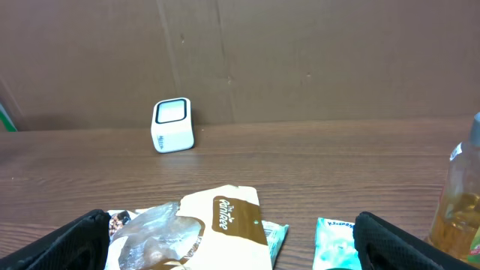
How far does the bottle sit to either side of the jaws? (Unit: centimetres) Round it. Format: JSON Count right as positive.
Answer:
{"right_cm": 20}
How far must you still advance to be level with the teal packet at pixel (335, 251)? (Unit: centimetres) Round it. Format: JSON
Answer:
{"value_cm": 11}
Find the left/right offset of the teal packet at pixel (335, 251) relative to the tips of the gripper. (Unit: centimetres) Round it. Format: JSON Positive means right.
Answer:
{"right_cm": 10}
Forward distance along the tool axis, fingertips to the bottle? (Unit: centimetres) Round it. Format: JSON
Answer:
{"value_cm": 9}
